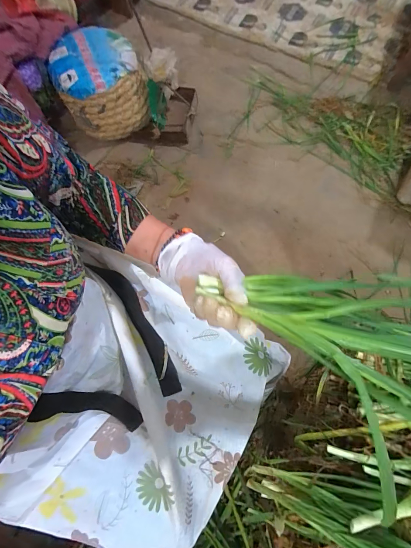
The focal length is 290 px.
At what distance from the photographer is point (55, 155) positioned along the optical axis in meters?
0.275

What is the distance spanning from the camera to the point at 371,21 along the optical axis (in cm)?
143.2

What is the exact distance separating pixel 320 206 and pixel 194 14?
48.78 inches

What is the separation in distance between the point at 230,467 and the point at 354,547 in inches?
7.50

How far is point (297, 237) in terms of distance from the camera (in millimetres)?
1034

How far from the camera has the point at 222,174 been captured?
1.164 metres

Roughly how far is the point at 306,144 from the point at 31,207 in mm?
1198

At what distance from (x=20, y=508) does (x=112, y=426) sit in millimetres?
139

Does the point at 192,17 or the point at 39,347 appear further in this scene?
the point at 192,17

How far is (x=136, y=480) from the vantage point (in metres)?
0.429

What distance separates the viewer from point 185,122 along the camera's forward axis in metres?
1.198

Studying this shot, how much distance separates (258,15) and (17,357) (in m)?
1.982

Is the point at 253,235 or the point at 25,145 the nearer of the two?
the point at 25,145

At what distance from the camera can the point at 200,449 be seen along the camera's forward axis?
48.1cm

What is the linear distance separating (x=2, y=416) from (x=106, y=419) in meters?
0.244

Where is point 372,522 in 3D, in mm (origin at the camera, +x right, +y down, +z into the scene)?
(154, 229, 269)

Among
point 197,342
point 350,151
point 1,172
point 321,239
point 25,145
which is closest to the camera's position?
point 1,172

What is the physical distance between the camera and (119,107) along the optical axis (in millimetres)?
1072

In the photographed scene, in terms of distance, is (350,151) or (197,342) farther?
(350,151)

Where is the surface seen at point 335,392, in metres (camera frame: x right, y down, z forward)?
(0.206, 0.186, 0.461)

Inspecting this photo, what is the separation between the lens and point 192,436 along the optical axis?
18.98 inches

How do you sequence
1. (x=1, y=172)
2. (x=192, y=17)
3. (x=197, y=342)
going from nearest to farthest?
(x=1, y=172) < (x=197, y=342) < (x=192, y=17)

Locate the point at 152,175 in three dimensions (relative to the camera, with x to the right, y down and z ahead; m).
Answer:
(-0.205, -0.382, 1.128)
